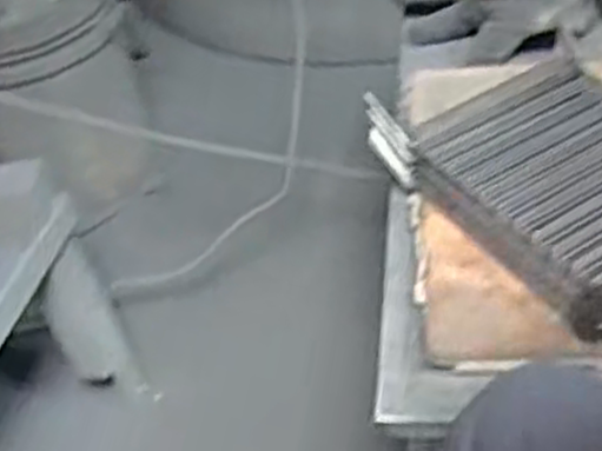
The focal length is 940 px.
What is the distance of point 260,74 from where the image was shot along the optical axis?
72.67 inches

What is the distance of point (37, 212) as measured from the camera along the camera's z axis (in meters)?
1.07

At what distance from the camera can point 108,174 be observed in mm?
1494

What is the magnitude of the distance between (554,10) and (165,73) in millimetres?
1084

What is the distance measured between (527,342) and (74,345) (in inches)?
28.85

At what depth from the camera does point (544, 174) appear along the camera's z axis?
72.0 centimetres

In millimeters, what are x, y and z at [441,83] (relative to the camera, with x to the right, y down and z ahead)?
(136, -138, 900)

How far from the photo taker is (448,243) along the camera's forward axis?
2.467ft

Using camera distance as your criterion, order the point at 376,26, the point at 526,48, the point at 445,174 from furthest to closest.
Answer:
1. the point at 376,26
2. the point at 526,48
3. the point at 445,174

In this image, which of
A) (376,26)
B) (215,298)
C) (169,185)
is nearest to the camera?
(215,298)

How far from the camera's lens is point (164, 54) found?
1.83 meters

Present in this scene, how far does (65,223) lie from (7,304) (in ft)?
0.36

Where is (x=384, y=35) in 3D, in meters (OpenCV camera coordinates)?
(0.162, -0.365, 1.794)

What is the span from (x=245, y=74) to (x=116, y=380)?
0.78 meters

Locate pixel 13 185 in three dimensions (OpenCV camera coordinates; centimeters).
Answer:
(-30.3, -4.3, 105.2)

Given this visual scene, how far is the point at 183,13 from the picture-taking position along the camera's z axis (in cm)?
183.7

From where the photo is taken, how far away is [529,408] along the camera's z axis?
21.10 inches

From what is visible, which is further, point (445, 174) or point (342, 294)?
point (342, 294)

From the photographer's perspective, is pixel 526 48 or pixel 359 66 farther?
pixel 359 66

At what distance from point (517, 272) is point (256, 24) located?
1.18 meters

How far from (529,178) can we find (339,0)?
1.08m

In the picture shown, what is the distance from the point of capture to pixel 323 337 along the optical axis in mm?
1392

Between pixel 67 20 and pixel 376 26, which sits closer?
pixel 67 20
